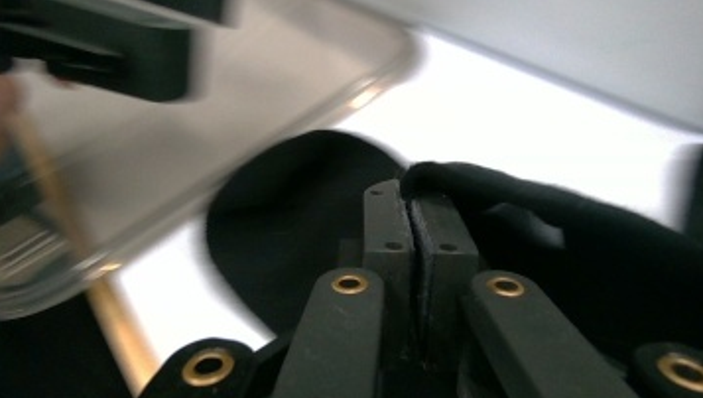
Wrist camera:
Pixel (286,115) vs the black cloth @ (286,211): is the first one farther from the camera? Yes or no? Yes
How far from the camera would you say pixel (60,304) is in m? Approx. 0.169 meters
depth of pixel (658,160)
(in m) Approx. 0.153 meters
